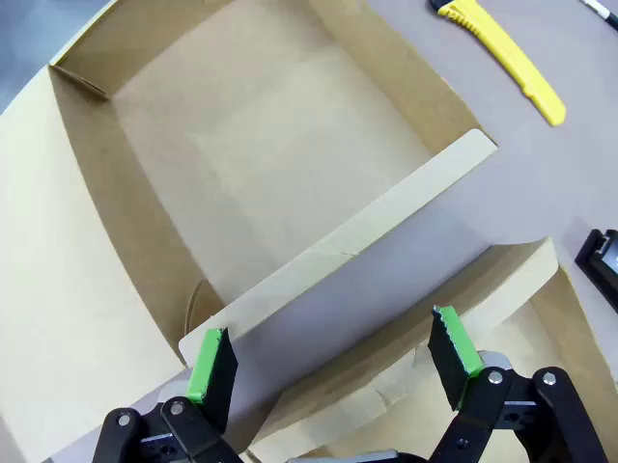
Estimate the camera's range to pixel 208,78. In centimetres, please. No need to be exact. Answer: 26 cm
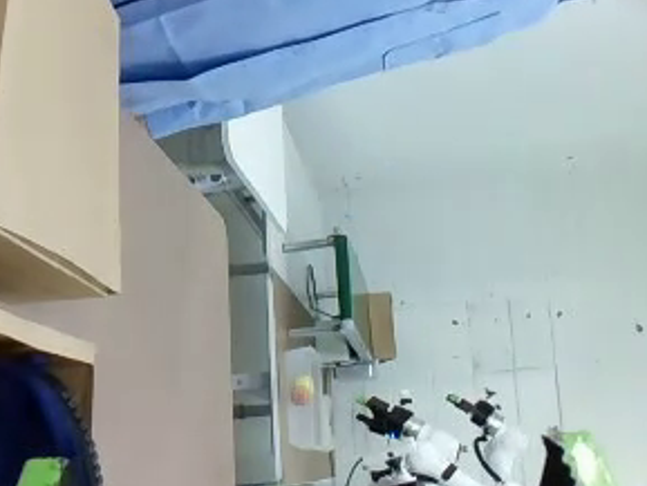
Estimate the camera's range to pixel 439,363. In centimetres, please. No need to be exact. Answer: 379 cm
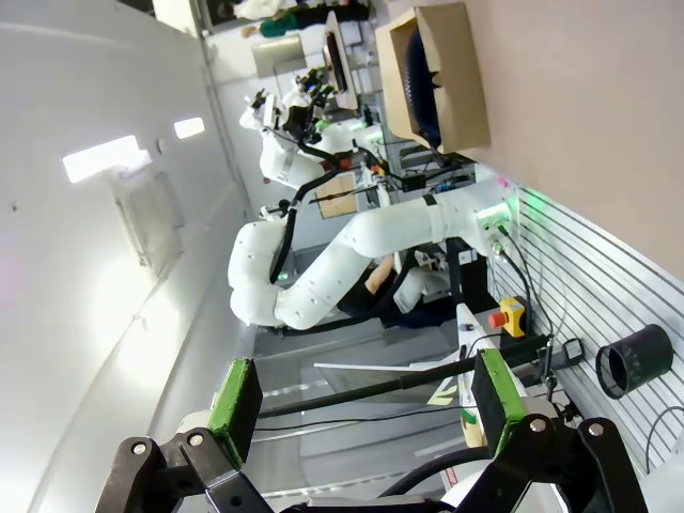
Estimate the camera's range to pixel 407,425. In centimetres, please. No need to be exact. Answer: 353 cm
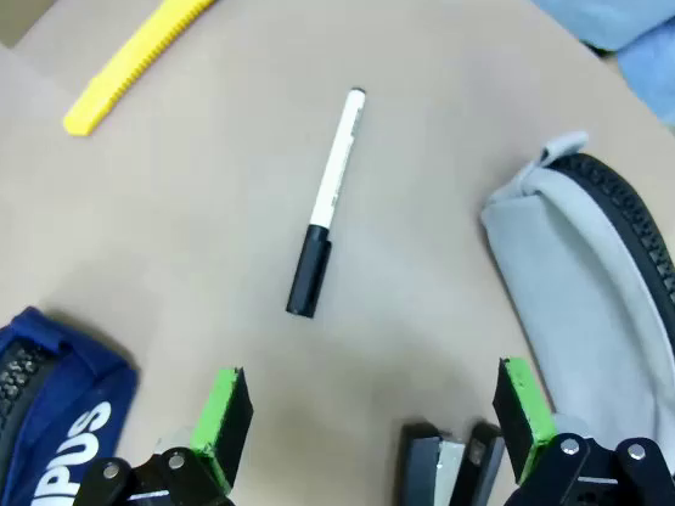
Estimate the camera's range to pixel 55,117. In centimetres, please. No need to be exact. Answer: 24 cm
